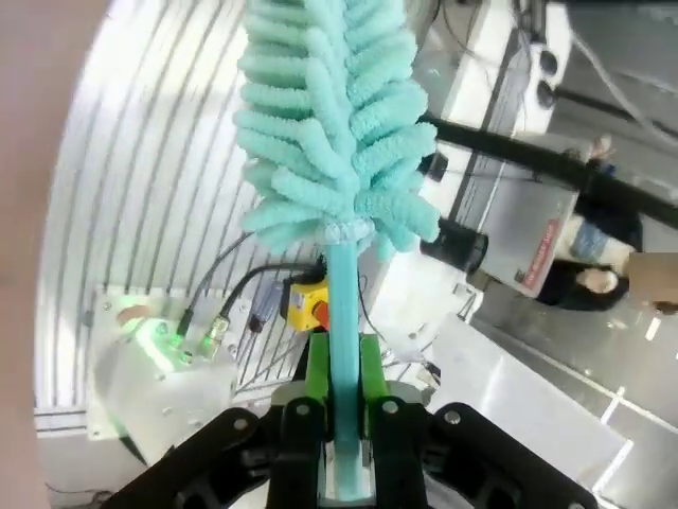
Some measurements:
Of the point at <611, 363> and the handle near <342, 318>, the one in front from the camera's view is the handle near <342, 318>.
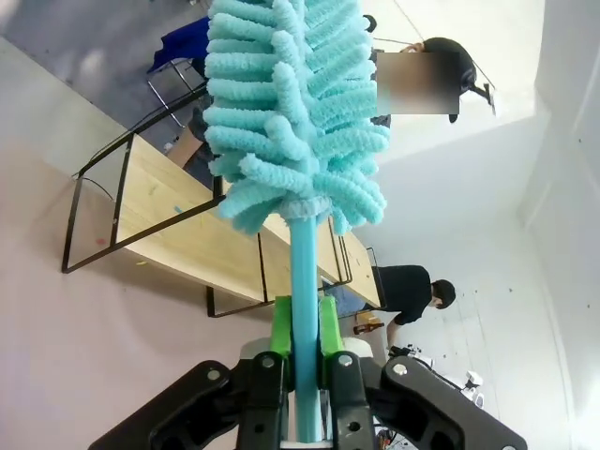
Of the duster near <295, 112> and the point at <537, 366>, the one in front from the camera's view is the duster near <295, 112>.
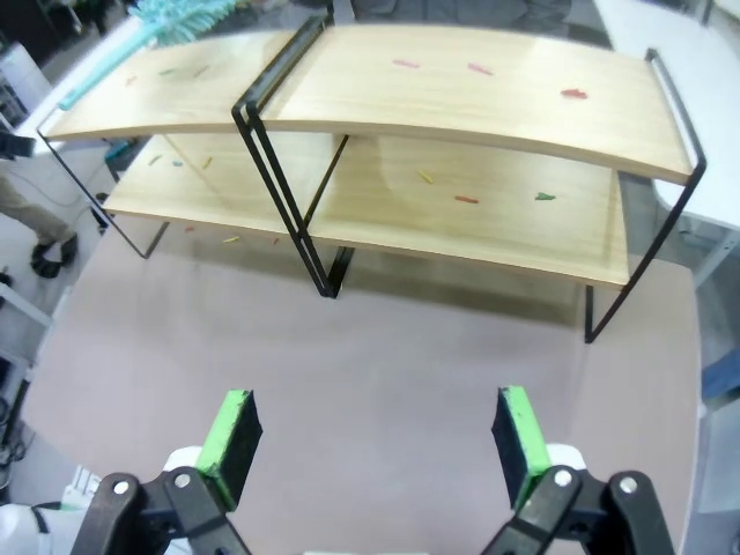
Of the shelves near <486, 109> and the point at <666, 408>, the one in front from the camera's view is the shelves near <486, 109>.
